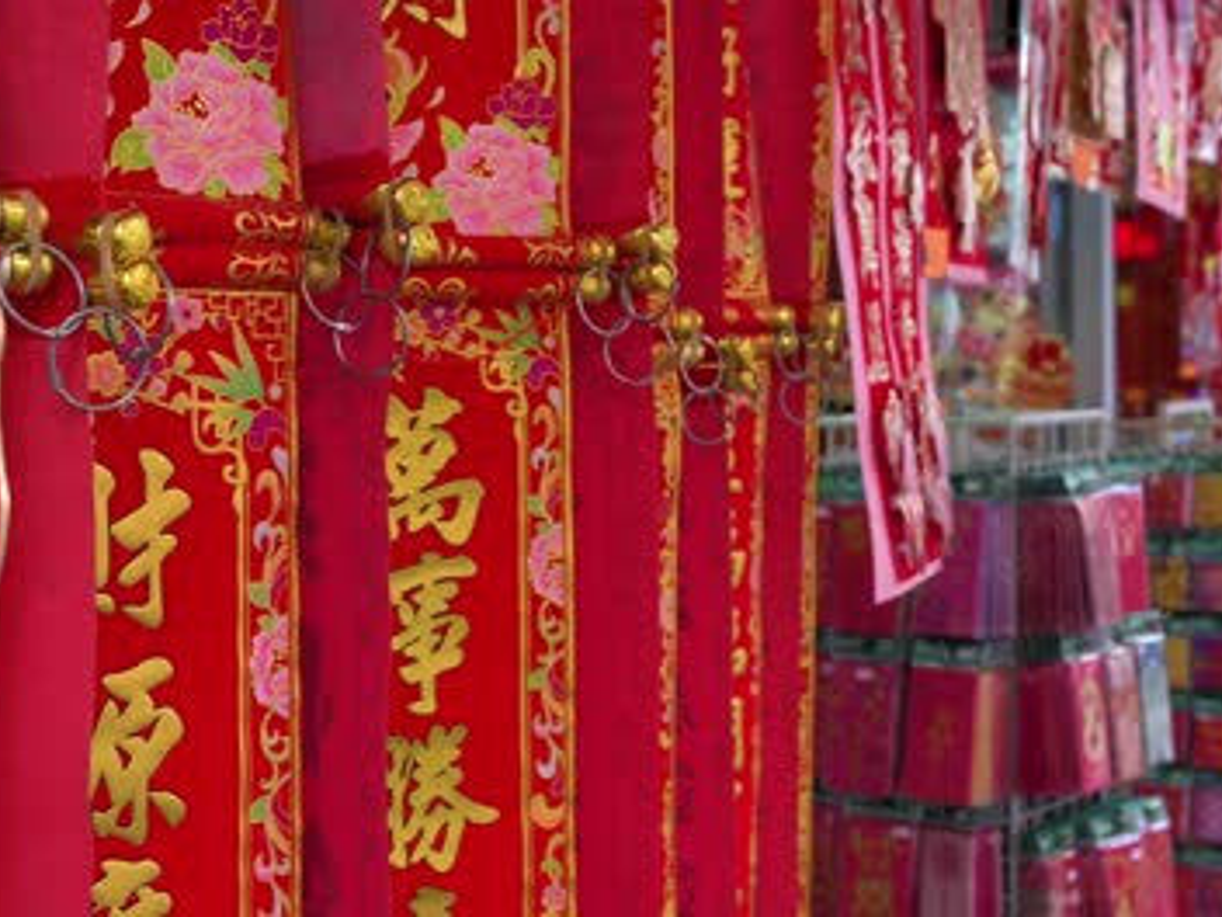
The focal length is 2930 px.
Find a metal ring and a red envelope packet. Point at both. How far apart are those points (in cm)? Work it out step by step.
Metal ring: pixel (147, 338), depth: about 116.1 cm
Red envelope packet: pixel (956, 727), depth: about 302.0 cm
Gap across the image: about 71.8 cm
Depth gap = 302.0 - 116.1 = 185.9 cm
Straight-line distance = sqrt(gap across the image^2 + depth gap^2) = sqrt(71.8^2 + 185.9^2) = 199.3 cm
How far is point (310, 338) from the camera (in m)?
1.245
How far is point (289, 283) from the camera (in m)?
1.224
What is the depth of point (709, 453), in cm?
161.9
